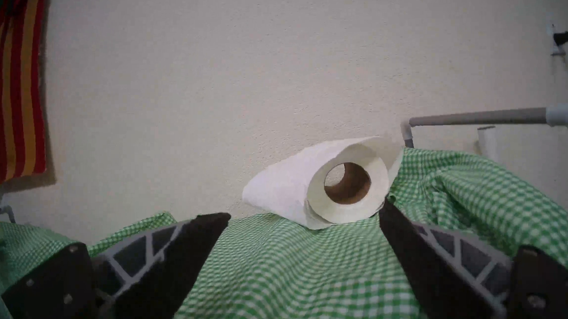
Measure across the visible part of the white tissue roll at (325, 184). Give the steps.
Actual size ≈ 17.0 cm
Edge pixels: (245, 202), (398, 168)
Size in the image = √((398 - 245)² + (202 - 168)²) = 157 px
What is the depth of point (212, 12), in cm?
39.4
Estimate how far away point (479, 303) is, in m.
0.052
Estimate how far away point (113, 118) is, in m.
0.401
